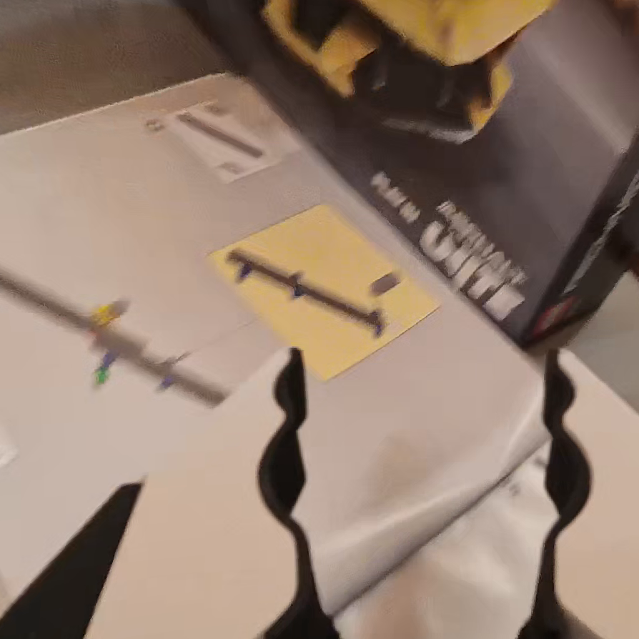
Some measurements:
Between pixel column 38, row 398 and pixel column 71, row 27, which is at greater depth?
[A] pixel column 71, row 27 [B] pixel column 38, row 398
[A]

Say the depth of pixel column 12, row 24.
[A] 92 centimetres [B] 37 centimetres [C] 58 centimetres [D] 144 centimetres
[B]

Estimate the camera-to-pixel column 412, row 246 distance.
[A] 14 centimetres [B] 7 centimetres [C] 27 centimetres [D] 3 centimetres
[C]

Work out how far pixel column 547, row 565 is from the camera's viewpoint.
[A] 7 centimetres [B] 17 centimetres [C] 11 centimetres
[A]

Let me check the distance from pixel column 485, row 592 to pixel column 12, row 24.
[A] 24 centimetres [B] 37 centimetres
[B]

